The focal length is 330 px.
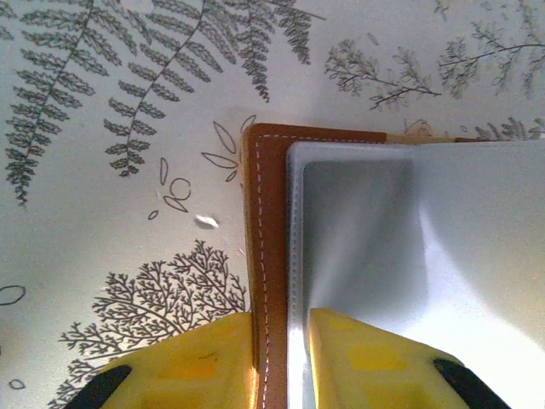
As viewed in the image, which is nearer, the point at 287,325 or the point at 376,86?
the point at 287,325

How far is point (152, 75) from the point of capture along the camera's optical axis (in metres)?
0.08

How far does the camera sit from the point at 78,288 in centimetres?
8.1

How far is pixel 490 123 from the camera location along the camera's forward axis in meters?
0.16

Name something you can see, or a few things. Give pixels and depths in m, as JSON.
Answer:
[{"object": "card holder", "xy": [266, 221], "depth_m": 0.088}]

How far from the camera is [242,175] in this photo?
99mm

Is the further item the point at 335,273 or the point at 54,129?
the point at 335,273

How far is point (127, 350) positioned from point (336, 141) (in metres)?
0.09

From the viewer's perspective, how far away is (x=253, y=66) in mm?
97

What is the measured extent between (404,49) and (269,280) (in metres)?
0.10

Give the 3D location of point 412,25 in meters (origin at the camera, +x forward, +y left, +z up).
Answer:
(0.126, -0.053, 0.069)

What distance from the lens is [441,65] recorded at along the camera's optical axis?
0.447 ft

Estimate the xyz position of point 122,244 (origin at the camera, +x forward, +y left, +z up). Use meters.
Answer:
(0.085, 0.039, -0.010)

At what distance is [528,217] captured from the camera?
83 millimetres

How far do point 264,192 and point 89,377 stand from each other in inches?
2.57

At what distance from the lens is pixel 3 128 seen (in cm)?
7.1

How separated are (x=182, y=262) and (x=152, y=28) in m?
0.06
